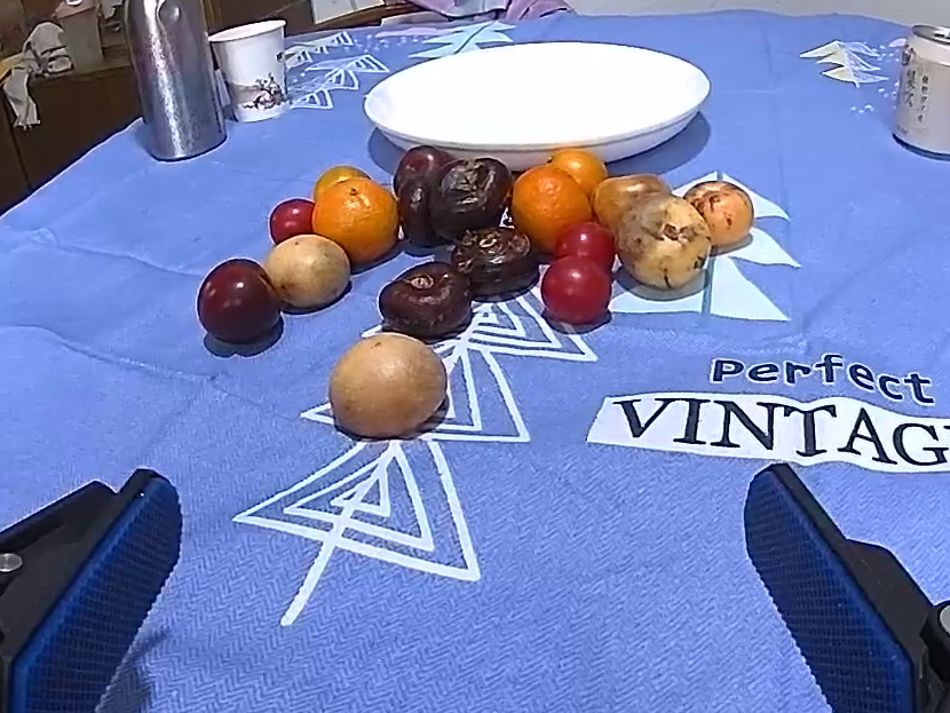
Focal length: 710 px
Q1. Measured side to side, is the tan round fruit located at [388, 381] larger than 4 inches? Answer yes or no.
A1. no

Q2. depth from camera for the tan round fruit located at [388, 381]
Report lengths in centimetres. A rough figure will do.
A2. Close to 26 centimetres.

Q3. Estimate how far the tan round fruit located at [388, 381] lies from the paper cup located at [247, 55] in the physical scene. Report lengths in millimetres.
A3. Estimated: 438 millimetres.

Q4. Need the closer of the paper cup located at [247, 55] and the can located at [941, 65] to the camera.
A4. The can is closer.

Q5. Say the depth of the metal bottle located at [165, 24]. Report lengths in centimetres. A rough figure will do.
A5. Its depth is about 51 centimetres.

